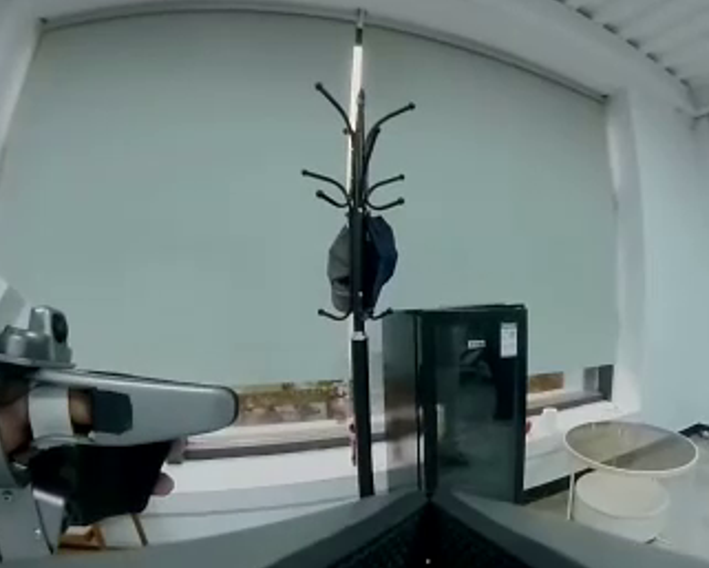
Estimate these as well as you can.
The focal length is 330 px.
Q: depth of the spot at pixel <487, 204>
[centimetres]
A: 158 cm.
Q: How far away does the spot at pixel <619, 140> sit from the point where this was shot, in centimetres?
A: 171 cm.
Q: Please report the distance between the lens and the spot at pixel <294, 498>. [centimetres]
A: 115 cm.
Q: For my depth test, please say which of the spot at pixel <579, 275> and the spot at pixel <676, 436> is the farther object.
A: The spot at pixel <579, 275>.
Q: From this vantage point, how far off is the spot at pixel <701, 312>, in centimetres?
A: 160 cm.
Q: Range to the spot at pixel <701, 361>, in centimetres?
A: 157 cm.
